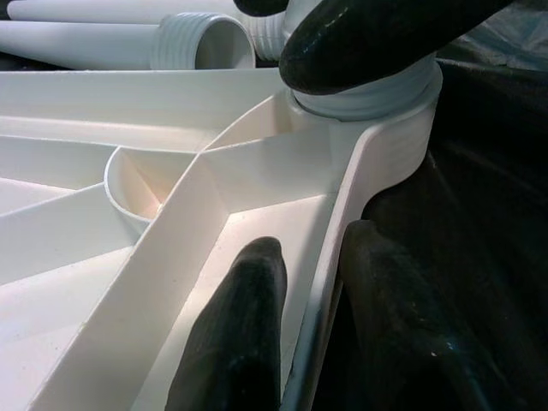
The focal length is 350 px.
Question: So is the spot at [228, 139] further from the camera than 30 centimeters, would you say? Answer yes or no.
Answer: No.

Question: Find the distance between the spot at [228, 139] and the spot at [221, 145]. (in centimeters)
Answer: 0.4 centimeters.

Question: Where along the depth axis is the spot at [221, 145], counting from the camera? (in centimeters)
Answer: 14.4 centimeters.

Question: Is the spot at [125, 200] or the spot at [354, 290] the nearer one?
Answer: The spot at [354, 290].

